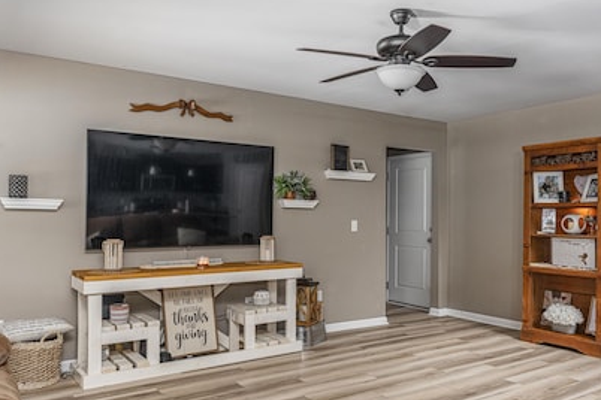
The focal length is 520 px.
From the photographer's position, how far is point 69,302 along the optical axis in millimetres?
4227

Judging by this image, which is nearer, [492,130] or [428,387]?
[428,387]

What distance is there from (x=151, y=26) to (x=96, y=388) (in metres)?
2.54

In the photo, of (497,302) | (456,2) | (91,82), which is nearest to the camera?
(456,2)

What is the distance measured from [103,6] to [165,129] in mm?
1569

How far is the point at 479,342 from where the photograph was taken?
501 cm

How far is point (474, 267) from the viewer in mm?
6127

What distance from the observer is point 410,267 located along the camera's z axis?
22.8 feet

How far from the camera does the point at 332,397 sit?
3502 mm

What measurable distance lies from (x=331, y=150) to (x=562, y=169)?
2319 mm

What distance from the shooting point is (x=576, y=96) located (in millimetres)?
5100

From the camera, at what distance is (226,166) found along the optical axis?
4939 mm

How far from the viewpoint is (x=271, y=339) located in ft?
15.3

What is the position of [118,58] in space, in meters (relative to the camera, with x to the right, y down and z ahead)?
(-1.42, -1.11, 4.22)

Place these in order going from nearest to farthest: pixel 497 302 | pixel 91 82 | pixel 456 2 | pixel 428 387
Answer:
1. pixel 456 2
2. pixel 428 387
3. pixel 91 82
4. pixel 497 302

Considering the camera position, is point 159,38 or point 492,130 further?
point 492,130

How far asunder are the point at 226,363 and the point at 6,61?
2870 mm

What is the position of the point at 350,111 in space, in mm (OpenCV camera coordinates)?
(558, -976, 5753)

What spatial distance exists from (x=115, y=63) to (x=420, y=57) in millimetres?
2533

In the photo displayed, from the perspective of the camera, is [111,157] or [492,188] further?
[492,188]

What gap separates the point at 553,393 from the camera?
3548 mm

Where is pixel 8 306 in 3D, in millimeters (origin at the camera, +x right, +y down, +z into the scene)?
(-2176, 802, 4007)

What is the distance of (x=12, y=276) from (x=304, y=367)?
2331 millimetres
